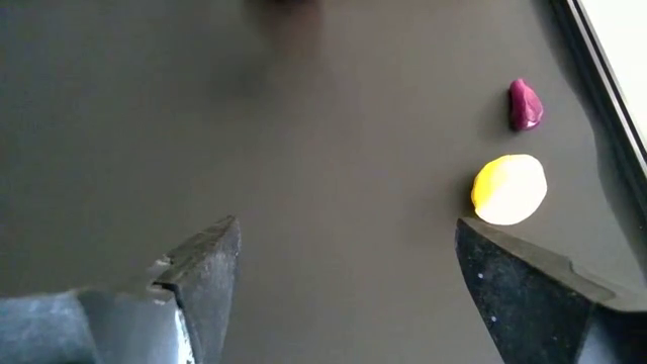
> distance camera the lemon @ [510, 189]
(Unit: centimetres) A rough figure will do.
26 centimetres
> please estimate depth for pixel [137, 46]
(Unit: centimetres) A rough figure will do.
29 centimetres
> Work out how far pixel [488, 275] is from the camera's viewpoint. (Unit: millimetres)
84 millimetres
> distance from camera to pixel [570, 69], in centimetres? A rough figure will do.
36 centimetres
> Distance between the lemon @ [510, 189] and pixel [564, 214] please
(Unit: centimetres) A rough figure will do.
9 centimetres
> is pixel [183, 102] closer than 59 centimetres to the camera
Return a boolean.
true
